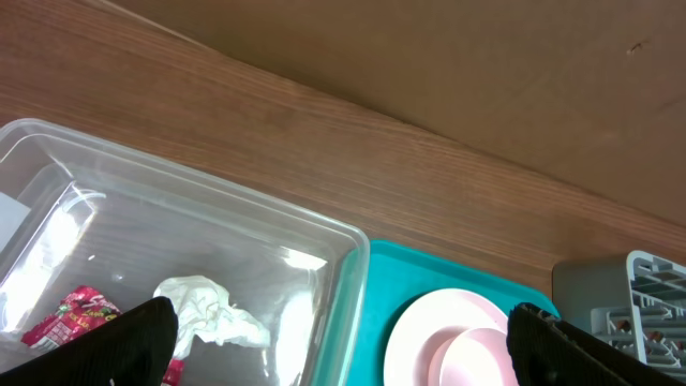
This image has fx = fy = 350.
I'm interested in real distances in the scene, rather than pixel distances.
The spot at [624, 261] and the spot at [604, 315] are 6.9cm apart.
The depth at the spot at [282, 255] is 39.2cm.
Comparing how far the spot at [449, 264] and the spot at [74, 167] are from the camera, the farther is the spot at [449, 264].
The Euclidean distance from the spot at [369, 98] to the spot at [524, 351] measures 42.6cm.
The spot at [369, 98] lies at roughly 47.8cm from the camera.
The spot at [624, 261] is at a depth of 40.5cm.
